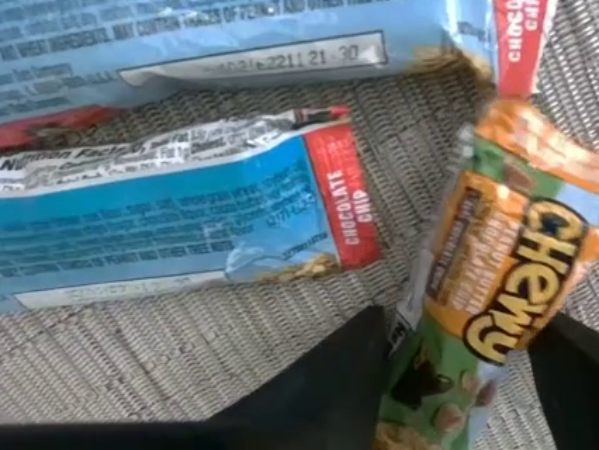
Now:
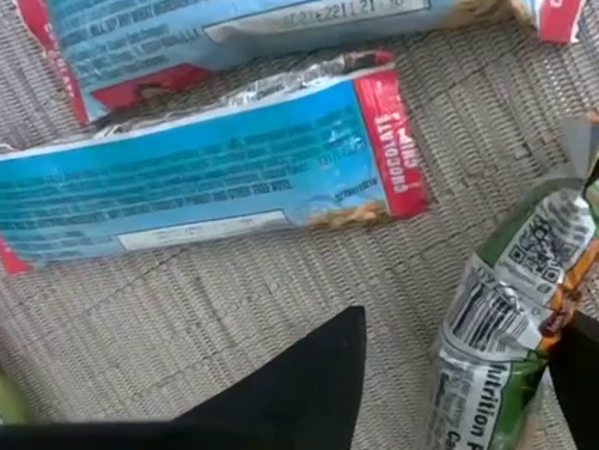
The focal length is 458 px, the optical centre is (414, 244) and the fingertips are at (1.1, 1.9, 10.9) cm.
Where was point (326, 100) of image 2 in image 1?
[275, 158]
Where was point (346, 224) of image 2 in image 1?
[294, 278]
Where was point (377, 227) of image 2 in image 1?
[327, 277]
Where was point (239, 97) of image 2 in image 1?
[169, 148]
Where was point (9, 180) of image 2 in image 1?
out of view
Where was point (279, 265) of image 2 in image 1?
[215, 313]
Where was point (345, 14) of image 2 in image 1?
[291, 65]
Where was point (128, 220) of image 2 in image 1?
[29, 278]
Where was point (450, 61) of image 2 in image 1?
[401, 104]
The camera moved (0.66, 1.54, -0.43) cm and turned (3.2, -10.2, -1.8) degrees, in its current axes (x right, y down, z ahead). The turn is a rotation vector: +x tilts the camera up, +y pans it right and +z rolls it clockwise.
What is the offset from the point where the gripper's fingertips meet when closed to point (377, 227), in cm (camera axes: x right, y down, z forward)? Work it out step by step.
Same point in image 1: (327, 277)
Lens distortion: small
Without the rotation = (327, 277) rotated by (-3.2, 10.2, 1.8) degrees = (408, 301)
Disparity in y = 301 - 227 = 74 px
Pixels from centre = 301 - 244 = 57 px
Depth = (focal length * move down - pixels from centre * move ahead) / disparity = (458 * 1.54 - 57 * (-0.43)) / 74 = (705.32 - (-24.51)) / 74 = 729.83 / 74 = 9.9 cm
Right of the camera = (x - centre x) * depth / focal length = (377 - 414) * 9.9 / 458 = -0.8 cm
Down from the camera = (y - centre y) * depth / focal length = (227 - 244) * 9.9 / 458 = -0.4 cm
From the fingertips = (right, down, depth) - fingertips = (-0.8, -0.4, 9.9) - (1.1, 1.9, 10.9) = (-1.9, -2.3, -1.0) cm
Between the fingers? no
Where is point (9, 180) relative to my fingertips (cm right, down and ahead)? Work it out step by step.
Same point in image 1: out of view, so can't triangulate
Depth ~ 11.7 cm
Right of the camera ~ -10.5 cm
Down from the camera ~ -1.6 cm
From the fingertips = (right, down, depth) - fingertips = (-10.5, -1.6, 11.7) - (1.1, 1.9, 10.9) = (-11.6, -3.5, 0.8) cm
Between the fingers? no
